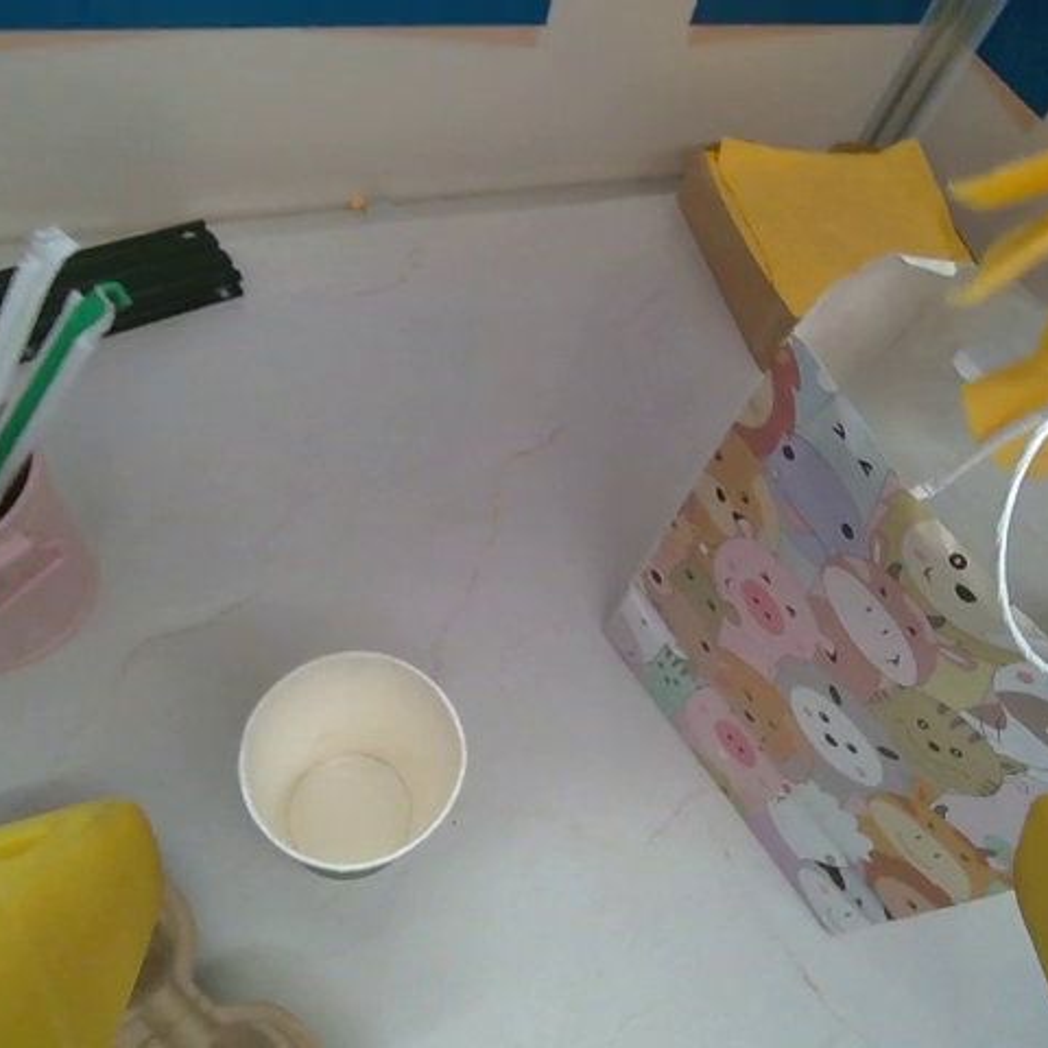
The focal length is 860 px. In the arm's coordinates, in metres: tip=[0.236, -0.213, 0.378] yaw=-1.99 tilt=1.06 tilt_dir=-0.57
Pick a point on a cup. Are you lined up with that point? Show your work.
Cup: at (354, 765)
Going straight down, the gripper lands at: (380, 1039)
Gap right in the image ≈ -0.028 m
Gap up in the image ≈ 0.121 m
Image right, in the arm's axes = (cos(yaw), sin(yaw)) = (cos(-1.99), sin(-1.99)) = (-0.407, -0.913)
Image up, in the arm's axes = (-sin(yaw), cos(yaw)) = (0.913, -0.407)
Move = gap right · image right + gap up · image up = -0.028 · (-0.407, -0.913) + 0.121 · (0.913, -0.407) = (0.122, -0.024) m
Goal = tip + move = (0.236, -0.213) + (0.122, -0.024) = (0.358, -0.237) m
Length of the move = √(0.122² + (-0.024)²) = 0.124 m
Lined up (within 0.02 m)? 0.124 ≥ 0.02, so no
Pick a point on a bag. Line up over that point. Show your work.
Bag: at (832, 699)
Going straight down, the gripper lands at: (380, 1039)
Gap right in the image ≈ 0.162 m
Gap up in the image ≈ 0.114 m
Image right, in the arm's axes = (cos(yaw), sin(yaw)) = (cos(-1.99), sin(-1.99)) = (-0.407, -0.913)
Image up, in the arm's axes = (-sin(yaw), cos(yaw)) = (0.913, -0.407)
Move = gap right · image right + gap up · image up = 0.162 · (-0.407, -0.913) + 0.114 · (0.913, -0.407) = (0.038, -0.194) m
Goal = tip + move = (0.236, -0.213) + (0.038, -0.194) = (0.274, -0.407) m
Length of the move = √(0.038² + (-0.194)²) = 0.198 m
Already lined up (within 0.02 m)? 0.198 ≥ 0.02, so no
